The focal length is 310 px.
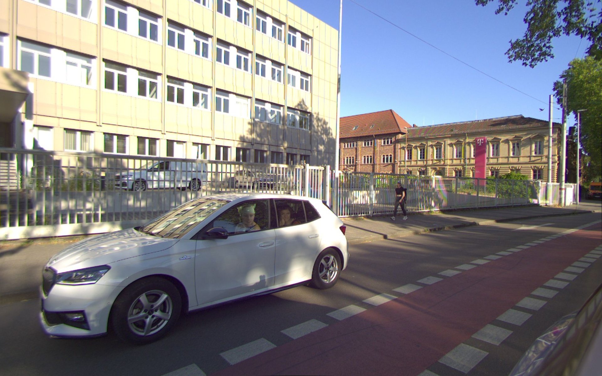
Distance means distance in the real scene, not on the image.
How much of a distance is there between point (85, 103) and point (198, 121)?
346 inches

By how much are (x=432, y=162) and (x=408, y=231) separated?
51139 mm

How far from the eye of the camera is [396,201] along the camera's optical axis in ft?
43.2

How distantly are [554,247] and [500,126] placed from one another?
49997 mm

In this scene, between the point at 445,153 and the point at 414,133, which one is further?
the point at 414,133

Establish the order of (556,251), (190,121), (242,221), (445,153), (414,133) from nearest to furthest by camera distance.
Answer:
(242,221), (556,251), (190,121), (445,153), (414,133)

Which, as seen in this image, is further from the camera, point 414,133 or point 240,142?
point 414,133

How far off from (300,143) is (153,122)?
687 inches

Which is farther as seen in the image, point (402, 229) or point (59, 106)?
point (59, 106)

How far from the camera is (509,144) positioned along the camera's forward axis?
48452mm

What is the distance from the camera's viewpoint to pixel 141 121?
24904 millimetres

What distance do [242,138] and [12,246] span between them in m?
26.1

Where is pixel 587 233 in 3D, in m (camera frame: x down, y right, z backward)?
(1.58, 9.75, -10.45)

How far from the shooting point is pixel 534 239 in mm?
9163

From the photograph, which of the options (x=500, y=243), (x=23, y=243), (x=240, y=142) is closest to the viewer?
(x=23, y=243)

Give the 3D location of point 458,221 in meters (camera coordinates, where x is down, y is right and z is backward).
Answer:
(1.50, 6.90, -13.27)

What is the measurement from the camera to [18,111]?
18.3 meters

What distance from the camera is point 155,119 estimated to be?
2579 centimetres

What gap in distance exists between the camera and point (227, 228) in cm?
491

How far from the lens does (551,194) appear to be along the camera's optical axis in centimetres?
2605

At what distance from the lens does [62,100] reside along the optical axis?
2139 cm

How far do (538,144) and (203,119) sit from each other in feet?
157

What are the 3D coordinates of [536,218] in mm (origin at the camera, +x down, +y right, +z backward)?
(1699, 12532, -16261)
